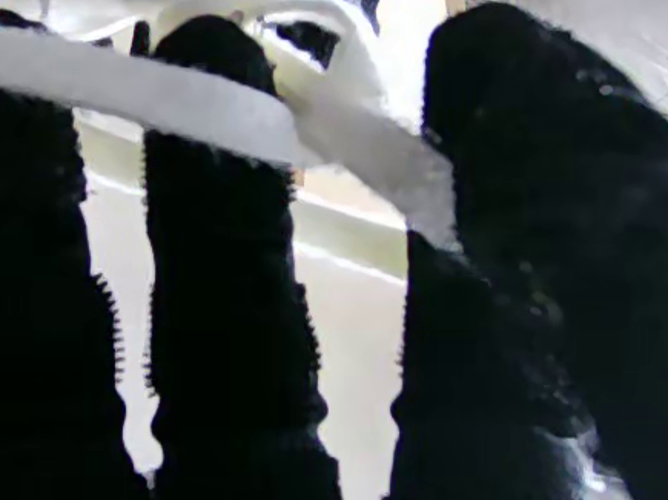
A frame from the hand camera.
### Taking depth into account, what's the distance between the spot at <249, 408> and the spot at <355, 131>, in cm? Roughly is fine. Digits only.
4

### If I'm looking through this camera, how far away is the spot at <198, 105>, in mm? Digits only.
97

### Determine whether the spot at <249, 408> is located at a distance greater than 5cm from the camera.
Yes

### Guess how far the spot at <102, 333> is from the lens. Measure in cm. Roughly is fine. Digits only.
10

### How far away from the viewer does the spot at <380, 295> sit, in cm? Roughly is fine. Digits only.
65

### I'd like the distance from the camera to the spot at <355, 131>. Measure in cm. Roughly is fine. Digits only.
10

